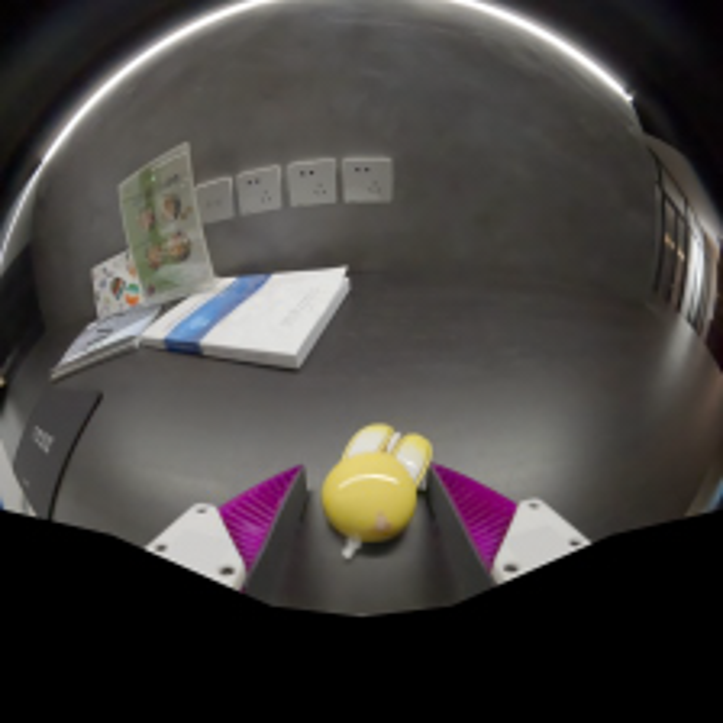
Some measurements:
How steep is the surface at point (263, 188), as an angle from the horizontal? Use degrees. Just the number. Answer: 90
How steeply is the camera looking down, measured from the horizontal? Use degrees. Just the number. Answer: 37
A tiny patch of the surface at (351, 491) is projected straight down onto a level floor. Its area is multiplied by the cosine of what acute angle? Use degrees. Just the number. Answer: 25
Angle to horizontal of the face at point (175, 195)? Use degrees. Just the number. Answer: 90
